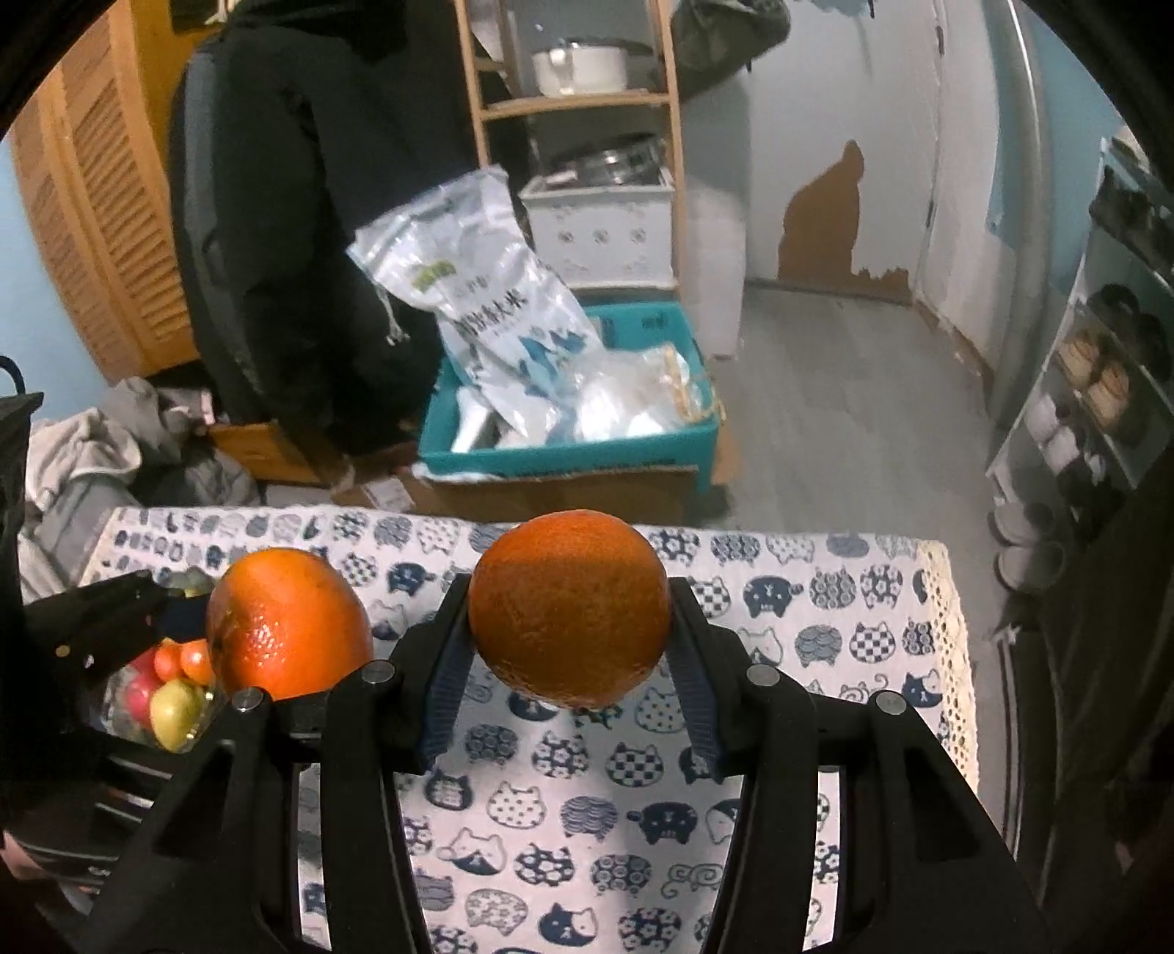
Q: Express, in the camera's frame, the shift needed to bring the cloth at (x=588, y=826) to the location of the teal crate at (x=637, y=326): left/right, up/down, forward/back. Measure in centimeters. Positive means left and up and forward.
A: -9.2, +47.3, +41.3
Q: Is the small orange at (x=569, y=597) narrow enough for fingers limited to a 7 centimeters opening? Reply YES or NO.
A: YES
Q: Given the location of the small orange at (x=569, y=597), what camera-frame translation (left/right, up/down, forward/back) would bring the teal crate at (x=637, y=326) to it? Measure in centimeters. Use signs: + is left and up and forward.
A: +10.7, -25.1, -57.2
